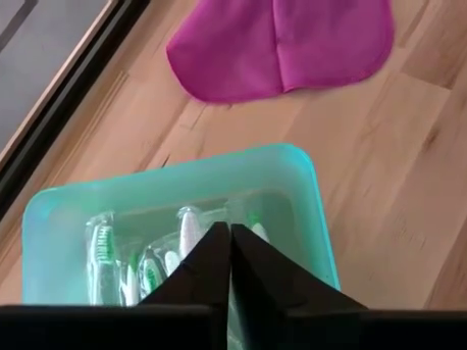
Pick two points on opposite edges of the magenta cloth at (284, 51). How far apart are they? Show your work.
True size ≈ 18.3 cm
Endpoints: (166, 51), (388, 51)
Size in pixels = 388 - 166 = 222 px
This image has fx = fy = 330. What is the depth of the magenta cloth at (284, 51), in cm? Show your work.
Depth = focal length * true size / size in pixels = 330 * 18.3 / 222 = 27.2 cm
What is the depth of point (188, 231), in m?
0.210
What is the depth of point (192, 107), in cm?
28.9
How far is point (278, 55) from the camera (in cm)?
28.0
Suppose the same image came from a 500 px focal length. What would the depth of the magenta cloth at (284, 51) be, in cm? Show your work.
Depth = focal length * true size / size in pixels = 500 * 18.3 / 222 = 41.2 cm
